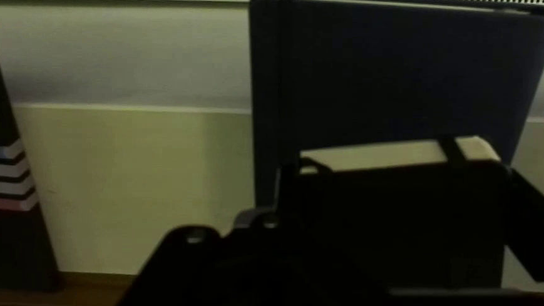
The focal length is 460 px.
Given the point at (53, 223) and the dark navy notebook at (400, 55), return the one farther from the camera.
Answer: the point at (53, 223)
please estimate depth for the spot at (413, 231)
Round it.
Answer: 15 cm
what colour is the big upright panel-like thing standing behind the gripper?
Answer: it's a very dark navy blue.
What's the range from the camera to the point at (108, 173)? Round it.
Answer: 30 cm
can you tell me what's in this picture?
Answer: it's a dim, blurry close-up of a black gripper in front of a large dark blue, flat-looking upright object, with a pale wall behind and a dark striped object at the left edge.
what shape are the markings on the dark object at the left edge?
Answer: they're angled, chevron-like stripes stacked on top of each other.
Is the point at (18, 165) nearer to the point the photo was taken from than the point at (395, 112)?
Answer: no
